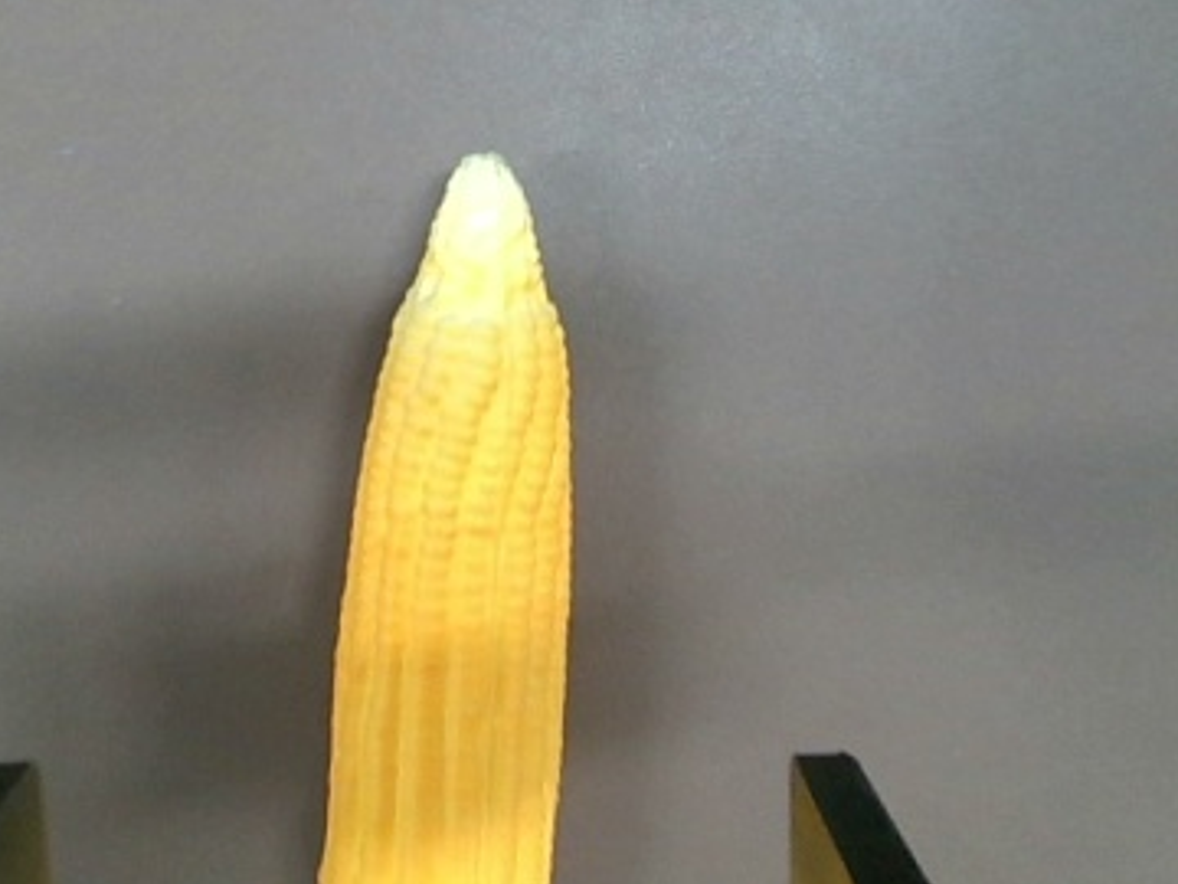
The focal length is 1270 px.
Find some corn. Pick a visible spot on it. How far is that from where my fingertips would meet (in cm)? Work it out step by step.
Where the fingertips would meet: pixel (422, 777), depth: about 16.4 cm
Corn: pixel (456, 581), depth: about 24.6 cm
Ahead = object depth - fingertip depth = 24.6 - 16.4 = 8.2 cm
Right of the fingertips: about 0.1 cm
Down from the fingertips: about -0.8 cm
Total distance = sqrt(ahead^2 + right^2 + down^2) = sqrt(8.2^2 + 0.1^2 + (-0.8)^2) = 8.2 cm
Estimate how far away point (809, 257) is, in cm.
28.1
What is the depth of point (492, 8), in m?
0.276
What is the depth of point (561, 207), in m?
0.280
